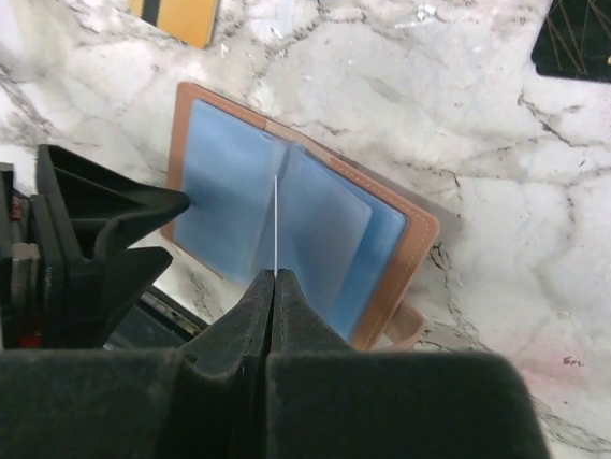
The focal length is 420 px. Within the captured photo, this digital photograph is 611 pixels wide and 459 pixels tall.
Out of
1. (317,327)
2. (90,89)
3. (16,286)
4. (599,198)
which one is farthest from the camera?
(90,89)

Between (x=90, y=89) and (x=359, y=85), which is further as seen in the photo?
(x=90, y=89)

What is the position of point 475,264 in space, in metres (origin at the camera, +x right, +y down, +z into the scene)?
(0.075, 0.016, 0.187)

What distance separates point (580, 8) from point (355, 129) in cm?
9.1

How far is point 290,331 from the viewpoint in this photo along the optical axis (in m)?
0.090

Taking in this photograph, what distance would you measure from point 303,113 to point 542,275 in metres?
0.128

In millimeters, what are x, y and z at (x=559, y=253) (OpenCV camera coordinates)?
(101, 9, 169)

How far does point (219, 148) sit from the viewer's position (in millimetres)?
227

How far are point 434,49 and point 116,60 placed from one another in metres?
0.191

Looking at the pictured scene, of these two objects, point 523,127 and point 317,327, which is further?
point 523,127

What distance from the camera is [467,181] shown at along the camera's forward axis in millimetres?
178

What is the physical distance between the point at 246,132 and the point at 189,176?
0.173 feet

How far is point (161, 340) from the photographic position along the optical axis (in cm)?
32.4

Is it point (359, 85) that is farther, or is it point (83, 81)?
point (83, 81)

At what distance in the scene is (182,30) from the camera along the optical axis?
219mm

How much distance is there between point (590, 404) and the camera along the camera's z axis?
18.3cm

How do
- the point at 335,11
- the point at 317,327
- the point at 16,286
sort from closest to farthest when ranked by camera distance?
the point at 317,327 < the point at 16,286 < the point at 335,11

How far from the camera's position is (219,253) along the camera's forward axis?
0.252m

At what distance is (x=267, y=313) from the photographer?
102mm

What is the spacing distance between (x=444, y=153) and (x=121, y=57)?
0.198m

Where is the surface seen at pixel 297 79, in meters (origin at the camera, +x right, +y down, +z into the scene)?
(-0.004, -0.072, 0.200)

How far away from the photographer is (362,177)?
188 mm

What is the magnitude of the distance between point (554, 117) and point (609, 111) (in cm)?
1.6
